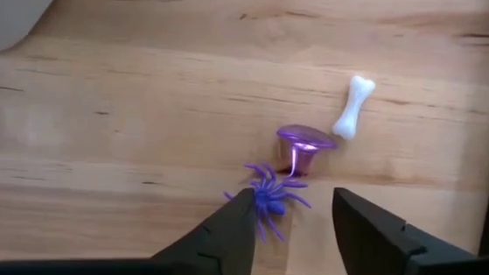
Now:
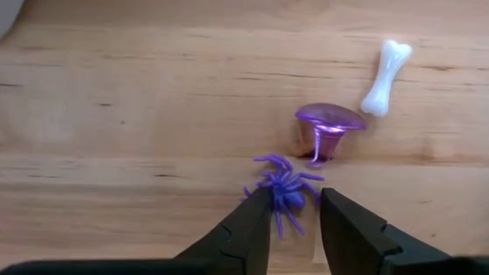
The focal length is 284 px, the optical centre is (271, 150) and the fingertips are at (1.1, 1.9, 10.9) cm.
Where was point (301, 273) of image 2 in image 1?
out of view
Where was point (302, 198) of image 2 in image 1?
[284, 207]
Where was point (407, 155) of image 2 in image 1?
[371, 175]
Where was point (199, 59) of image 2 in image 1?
[194, 79]
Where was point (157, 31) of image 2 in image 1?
[158, 51]
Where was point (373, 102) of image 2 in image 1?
[343, 127]
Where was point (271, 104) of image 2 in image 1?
[256, 123]
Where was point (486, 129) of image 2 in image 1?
[437, 156]
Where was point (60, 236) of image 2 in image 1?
[38, 239]
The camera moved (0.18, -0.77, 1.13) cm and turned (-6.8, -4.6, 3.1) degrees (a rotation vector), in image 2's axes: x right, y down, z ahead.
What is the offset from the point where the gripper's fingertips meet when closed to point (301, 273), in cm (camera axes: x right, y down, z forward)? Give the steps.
Same point in image 1: out of view, so can't triangulate
Depth by eye ≈ 11.6 cm
Right of the camera = (x − centre x) × depth / focal length = (301 − 271) × 11.6 / 284 = 1.2 cm
Down from the camera = (y − centre y) × depth / focal length = (273 − 150) × 11.6 / 284 = 5.0 cm
From the fingertips = (right, down, depth) − fingertips = (1.2, 5.0, 11.6) − (1.1, 1.9, 10.9) = (0.1, 3.1, 0.7) cm
Between the fingers? no
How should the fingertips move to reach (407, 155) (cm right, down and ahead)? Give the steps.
Same point in image 1: (371, 175)
Lens distortion: small
Without the rotation = (371, 175) rotated by (6.8, 4.6, -3.1) degrees = (398, 135)
Shift in y = 135 − 155 = -20 px
Pixels from centre = 135 − 150 = -15 px
Depth = (focal length × move down − pixels from centre × move ahead) / shift = (284 × (-0.77) − (-15) × 1.13) / (-20) = (-218.68 − (-16.95)) / (-20) = -201.73 / (-20) = 10.1 cm
Right of the camera = (x − centre x) × depth / focal length = (407 − 271) × 10.1 / 284 = 4.8 cm
Down from the camera = (y − centre y) × depth / focal length = (155 − 150) × 10.1 / 284 = 0.2 cm
From the fingertips = (right, down, depth) − fingertips = (4.8, 0.2, 10.1) − (1.1, 1.9, 10.9) = (3.7, -1.7, -0.8) cm
Between the fingers? no
